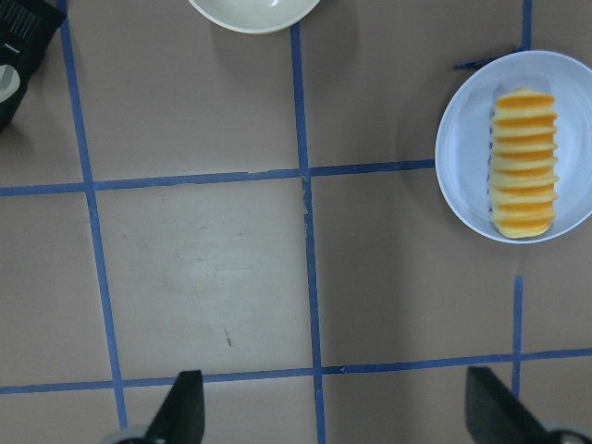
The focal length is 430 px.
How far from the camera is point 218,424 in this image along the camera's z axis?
544 mm

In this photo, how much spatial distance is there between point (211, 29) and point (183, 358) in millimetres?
375

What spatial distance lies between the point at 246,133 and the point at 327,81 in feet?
0.34

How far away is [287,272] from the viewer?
1.647 feet

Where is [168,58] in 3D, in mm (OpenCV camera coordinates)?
(-139, -168, 447)

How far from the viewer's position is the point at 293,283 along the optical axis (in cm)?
50.5

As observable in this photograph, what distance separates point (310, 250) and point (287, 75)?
0.19m

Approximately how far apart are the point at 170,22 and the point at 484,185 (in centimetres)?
37.5

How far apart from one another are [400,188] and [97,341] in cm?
39.9

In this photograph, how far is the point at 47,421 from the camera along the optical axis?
53.6cm

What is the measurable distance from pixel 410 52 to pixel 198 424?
0.42 metres

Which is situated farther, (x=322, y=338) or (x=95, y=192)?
(x=322, y=338)

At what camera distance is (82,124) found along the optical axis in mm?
461

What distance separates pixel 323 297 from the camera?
50.9 centimetres

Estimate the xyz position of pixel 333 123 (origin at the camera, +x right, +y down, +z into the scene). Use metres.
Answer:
(0.032, -0.105, 0.465)

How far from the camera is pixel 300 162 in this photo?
0.47 meters

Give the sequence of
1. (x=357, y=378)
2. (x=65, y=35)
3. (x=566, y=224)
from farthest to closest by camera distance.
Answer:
(x=357, y=378) > (x=566, y=224) > (x=65, y=35)

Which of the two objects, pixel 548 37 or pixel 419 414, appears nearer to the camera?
pixel 548 37

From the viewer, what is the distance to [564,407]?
548mm

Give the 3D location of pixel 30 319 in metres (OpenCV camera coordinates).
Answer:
(-0.323, 0.117, 0.509)

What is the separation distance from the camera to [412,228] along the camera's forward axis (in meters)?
0.49

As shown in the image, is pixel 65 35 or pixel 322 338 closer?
pixel 65 35

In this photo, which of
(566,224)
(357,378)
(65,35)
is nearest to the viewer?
(65,35)
